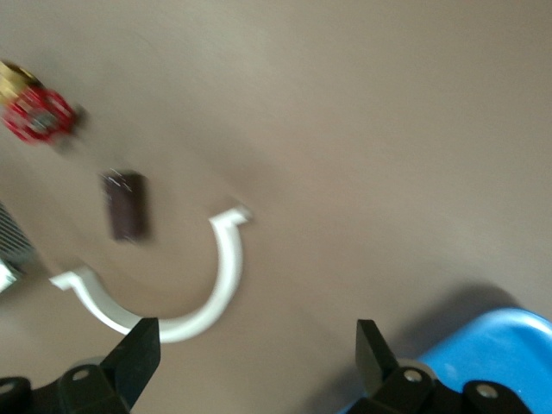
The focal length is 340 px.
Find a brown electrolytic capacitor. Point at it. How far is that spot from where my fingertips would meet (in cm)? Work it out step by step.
Where the fingertips would meet: at (257, 337), depth ≈ 16.4 cm
Brown electrolytic capacitor: at (125, 187), depth ≈ 29.9 cm
Forward = object depth - fingertip depth = 29.9 - 16.4 = 13.5 cm
Right of the fingertips ≈ -12.7 cm
Down from the fingertips ≈ -8.3 cm
Total distance = √(forward² + right² + down²) = √(13.5² + (-12.7)² + (-8.3)²) = 20.3 cm
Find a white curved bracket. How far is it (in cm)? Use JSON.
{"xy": [83, 280], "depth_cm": 31.8}
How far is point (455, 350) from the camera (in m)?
0.289
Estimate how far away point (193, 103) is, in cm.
29.4
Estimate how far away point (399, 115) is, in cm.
27.3
